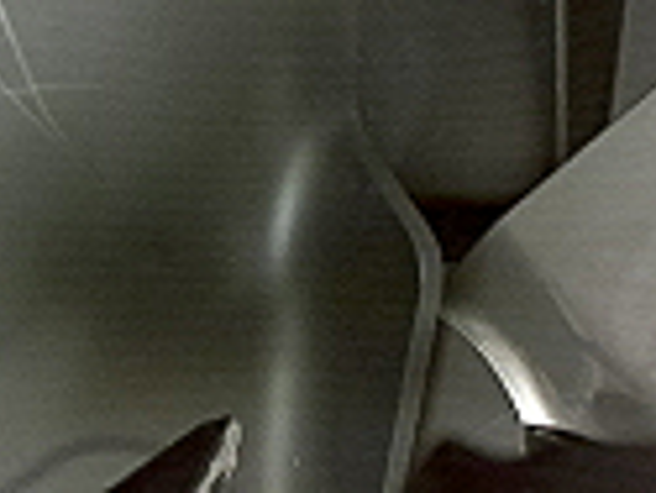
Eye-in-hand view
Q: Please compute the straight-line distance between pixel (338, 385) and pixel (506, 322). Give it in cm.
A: about 6.4 centimetres
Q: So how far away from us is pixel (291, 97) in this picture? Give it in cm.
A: about 16.4 centimetres
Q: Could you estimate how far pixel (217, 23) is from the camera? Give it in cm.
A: about 14.8 centimetres
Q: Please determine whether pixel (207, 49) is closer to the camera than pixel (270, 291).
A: yes
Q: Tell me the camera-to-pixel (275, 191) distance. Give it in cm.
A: about 16.5 centimetres
